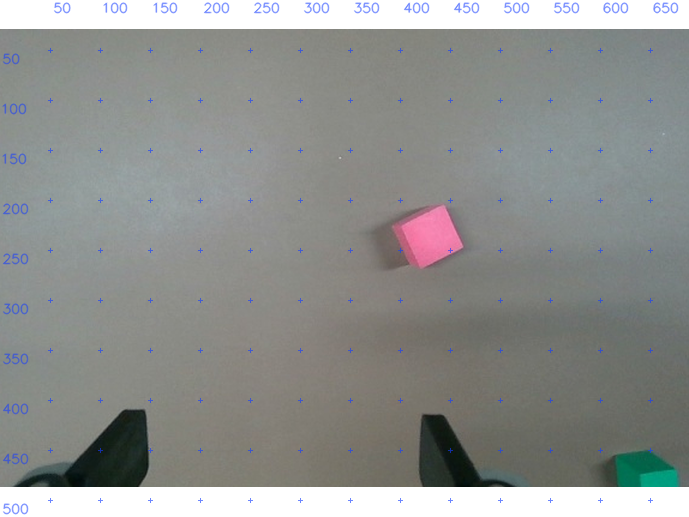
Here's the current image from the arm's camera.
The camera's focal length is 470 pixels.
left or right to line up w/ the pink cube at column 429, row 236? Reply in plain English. Right, that's it.
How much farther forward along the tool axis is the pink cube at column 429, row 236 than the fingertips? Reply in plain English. 41.1 cm in the pointing direction.
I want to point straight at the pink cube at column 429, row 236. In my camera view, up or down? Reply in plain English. Up.
